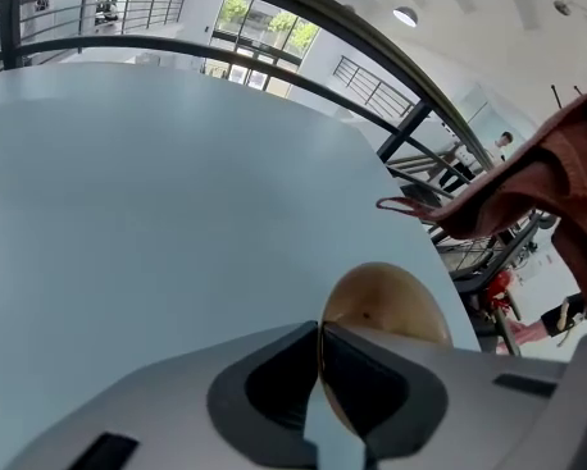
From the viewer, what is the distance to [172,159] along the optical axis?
0.189 meters

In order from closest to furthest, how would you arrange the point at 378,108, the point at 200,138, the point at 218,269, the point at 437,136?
1. the point at 218,269
2. the point at 200,138
3. the point at 437,136
4. the point at 378,108

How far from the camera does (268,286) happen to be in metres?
0.160

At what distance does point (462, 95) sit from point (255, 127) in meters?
4.890

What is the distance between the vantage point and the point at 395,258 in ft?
0.817

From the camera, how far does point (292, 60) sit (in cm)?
505.7

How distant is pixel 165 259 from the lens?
13.8cm

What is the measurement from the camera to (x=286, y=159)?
0.270 metres

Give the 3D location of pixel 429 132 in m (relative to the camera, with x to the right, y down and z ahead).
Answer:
(2.114, -1.621, 2.374)

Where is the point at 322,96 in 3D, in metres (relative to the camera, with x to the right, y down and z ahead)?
(0.083, -0.439, 0.527)

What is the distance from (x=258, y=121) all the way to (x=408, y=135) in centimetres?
69.4

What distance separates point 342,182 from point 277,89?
700.8cm

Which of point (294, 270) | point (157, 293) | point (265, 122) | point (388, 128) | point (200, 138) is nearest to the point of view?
point (157, 293)

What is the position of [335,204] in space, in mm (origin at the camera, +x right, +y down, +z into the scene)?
(57, -42, 258)

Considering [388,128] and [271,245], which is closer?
[271,245]

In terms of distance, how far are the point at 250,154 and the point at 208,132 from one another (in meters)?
0.067

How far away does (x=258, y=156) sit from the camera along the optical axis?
0.812 ft

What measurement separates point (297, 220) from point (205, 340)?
0.144m

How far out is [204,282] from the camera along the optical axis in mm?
141

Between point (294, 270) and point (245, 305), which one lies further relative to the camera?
point (294, 270)

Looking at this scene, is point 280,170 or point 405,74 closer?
point 280,170

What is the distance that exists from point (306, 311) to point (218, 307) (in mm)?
72

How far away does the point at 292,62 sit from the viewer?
5.096m
